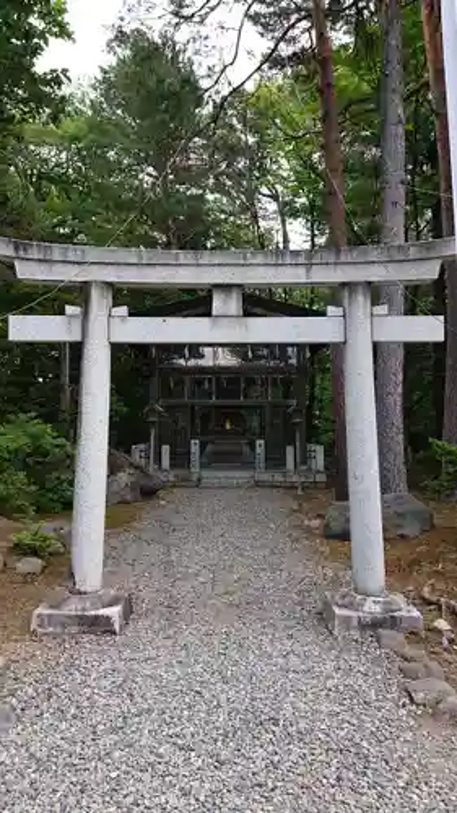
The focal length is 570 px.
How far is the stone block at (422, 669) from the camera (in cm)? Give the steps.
Opposite edges: (399, 669), (443, 670)
Actual size ≈ 30.2 cm
Apparent size = √((443 − 399)² + (670 − 669)²) = 44 px
Distance from the camera = focal length × actual size ÷ apparent size = 570 × 30.2 ÷ 44 = 391.2 cm
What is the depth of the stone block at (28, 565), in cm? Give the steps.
Opposite edges: (14, 566), (44, 565)
Actual size ≈ 32.0 cm
Apparent size = √((44 − 14)² + (566 − 565)²) = 30 px
Distance from the camera = focal length × actual size ÷ apparent size = 570 × 32.0 ÷ 30 = 608.0 cm
